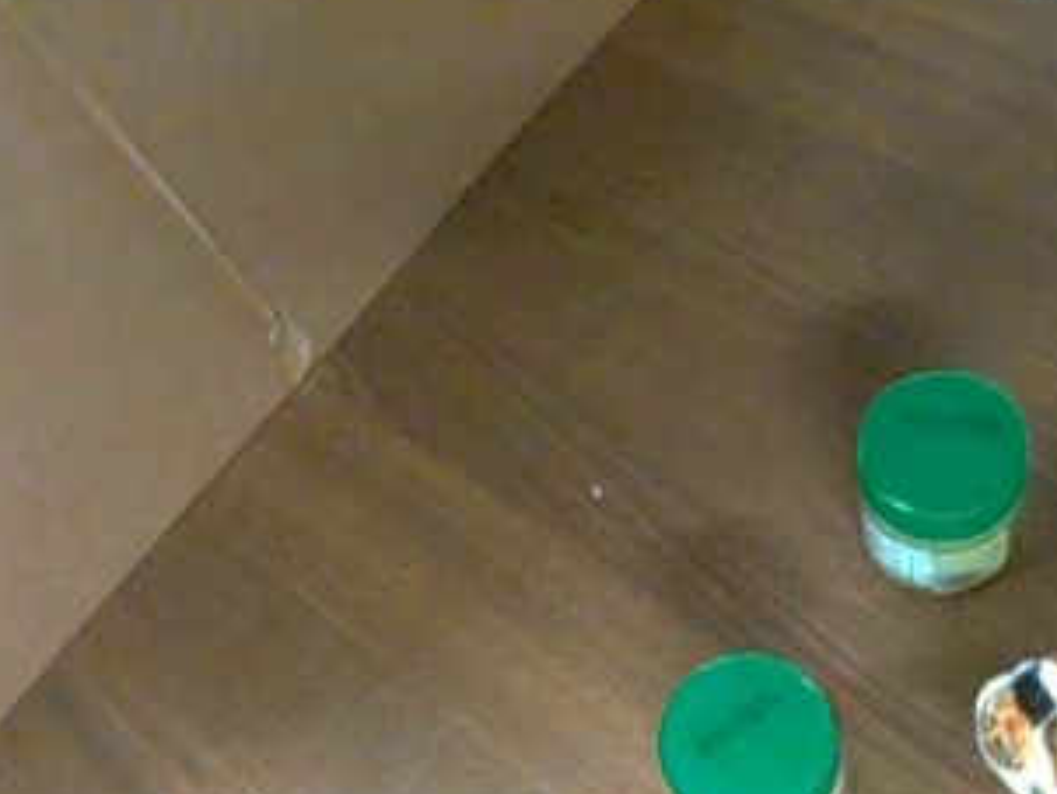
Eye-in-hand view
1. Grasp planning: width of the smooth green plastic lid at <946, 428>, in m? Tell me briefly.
Best guess: 0.064 m.
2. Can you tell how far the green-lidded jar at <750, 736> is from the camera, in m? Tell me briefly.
Its depth is about 0.413 m.
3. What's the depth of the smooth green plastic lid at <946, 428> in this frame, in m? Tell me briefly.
The smooth green plastic lid at <946, 428> sits about 0.447 m away.
